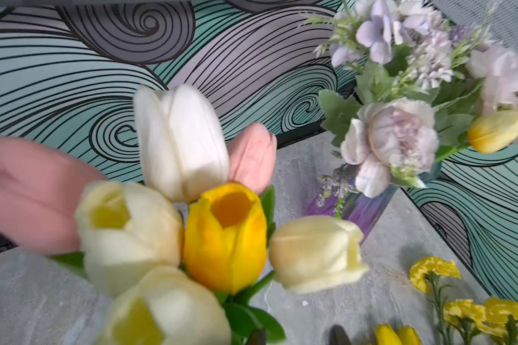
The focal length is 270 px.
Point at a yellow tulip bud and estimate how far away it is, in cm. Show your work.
Position in the image: (494, 130)
Opposite edges: (493, 114), (502, 148)
Apparent size = sqrt((502 - 493)**2 + (148 - 114)**2) = 35 px
True size ~ 3.0 cm
Depth = focal length * true size / apparent size = 270 * 3.0 / 35 = 23.1 cm
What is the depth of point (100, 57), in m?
0.289
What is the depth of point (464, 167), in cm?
53.0
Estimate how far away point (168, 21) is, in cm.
30.0
